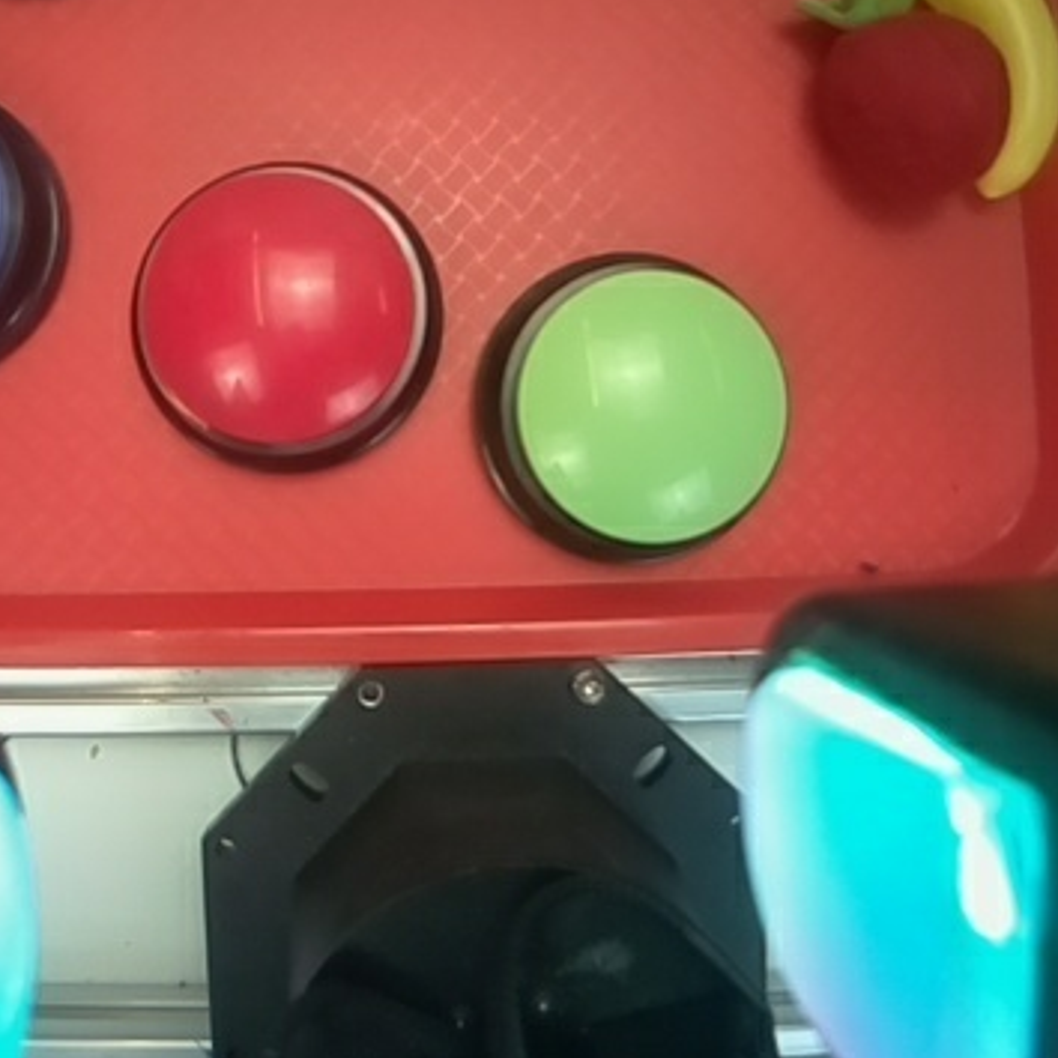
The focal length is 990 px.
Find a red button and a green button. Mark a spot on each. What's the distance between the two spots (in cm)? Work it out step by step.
Red button: pixel (282, 306), depth: about 25.1 cm
Green button: pixel (641, 407), depth: about 25.3 cm
Difference in the image plane: about 9.5 cm
Depth difference = 25.3 - 25.1 = 0.2 cm
Straight-line distance = sqrt(difference in the image plane^2 + depth difference^2) = sqrt(9.5^2 + 0.2^2) = 9.5 cm
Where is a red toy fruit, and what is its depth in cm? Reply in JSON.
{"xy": [907, 112], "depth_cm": 26.4}
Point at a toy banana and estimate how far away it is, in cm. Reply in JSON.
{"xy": [1005, 28], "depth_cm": 26.6}
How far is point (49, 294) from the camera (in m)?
0.281
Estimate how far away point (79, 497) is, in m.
0.284
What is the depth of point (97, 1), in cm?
29.2
